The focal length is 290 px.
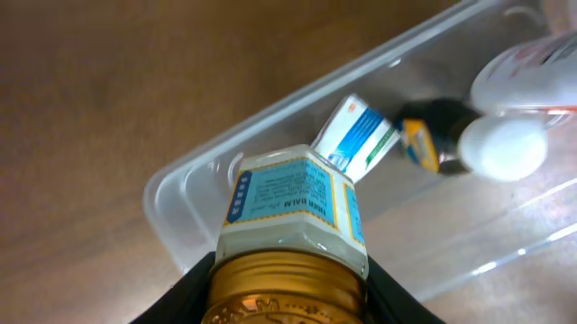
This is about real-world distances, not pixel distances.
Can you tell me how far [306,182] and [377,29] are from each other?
0.661 feet

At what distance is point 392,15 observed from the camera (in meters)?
0.23

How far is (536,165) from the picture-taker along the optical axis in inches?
5.22

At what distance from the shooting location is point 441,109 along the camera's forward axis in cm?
18.3

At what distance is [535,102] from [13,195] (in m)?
0.42

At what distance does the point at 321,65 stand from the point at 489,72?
127 mm

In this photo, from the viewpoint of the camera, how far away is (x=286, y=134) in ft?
0.82

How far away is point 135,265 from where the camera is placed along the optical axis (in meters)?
0.27

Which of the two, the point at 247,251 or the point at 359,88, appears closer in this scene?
the point at 247,251

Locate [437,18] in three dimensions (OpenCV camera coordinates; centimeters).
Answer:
(11.8, -11.6, 23.2)

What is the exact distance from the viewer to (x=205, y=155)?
0.25m

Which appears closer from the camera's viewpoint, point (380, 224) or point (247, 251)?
point (247, 251)

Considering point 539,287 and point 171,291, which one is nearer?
point 171,291

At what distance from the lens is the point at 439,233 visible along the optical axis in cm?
26.1

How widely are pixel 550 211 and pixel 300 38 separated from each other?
26.4 centimetres

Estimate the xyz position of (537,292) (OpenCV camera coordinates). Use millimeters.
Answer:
(230, 121, 269)

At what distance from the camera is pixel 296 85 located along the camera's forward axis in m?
0.24

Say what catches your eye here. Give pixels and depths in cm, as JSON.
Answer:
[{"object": "small jar", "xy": [290, 202], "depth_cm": 7.5}]
